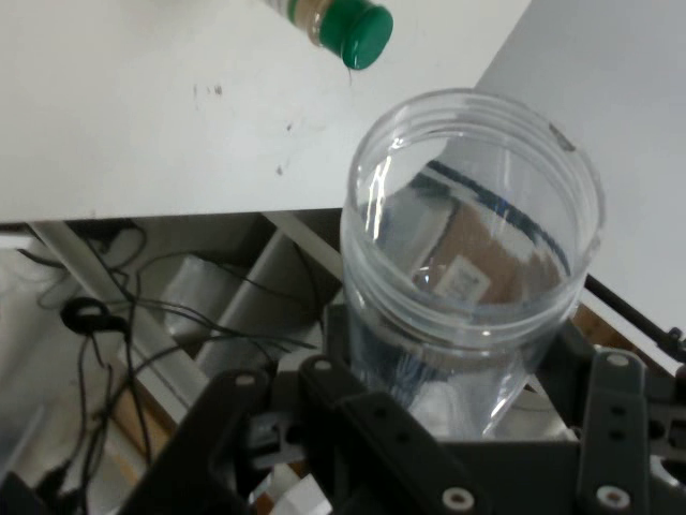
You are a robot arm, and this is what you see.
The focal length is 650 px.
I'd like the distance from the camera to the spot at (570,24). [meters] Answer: roughly 0.966 meters
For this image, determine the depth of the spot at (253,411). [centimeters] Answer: roughly 13.2 centimeters
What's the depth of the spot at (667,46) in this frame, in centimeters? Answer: roughly 89.9 centimeters
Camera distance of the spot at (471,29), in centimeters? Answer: roughly 65.3 centimeters
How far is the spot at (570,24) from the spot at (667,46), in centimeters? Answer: roughly 14.0 centimeters
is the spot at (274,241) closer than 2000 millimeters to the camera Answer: yes
